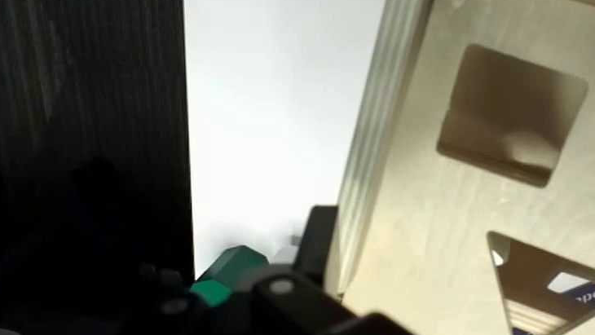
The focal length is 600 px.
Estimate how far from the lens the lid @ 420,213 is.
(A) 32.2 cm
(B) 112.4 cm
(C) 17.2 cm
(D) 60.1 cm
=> C
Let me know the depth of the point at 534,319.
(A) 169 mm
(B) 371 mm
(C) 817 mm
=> A
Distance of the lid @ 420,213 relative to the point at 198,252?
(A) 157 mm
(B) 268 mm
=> B
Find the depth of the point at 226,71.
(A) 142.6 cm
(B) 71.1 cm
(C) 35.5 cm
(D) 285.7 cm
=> C
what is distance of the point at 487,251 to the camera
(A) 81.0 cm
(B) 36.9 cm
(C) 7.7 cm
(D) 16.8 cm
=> D
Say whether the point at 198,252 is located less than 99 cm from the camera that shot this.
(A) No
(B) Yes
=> B
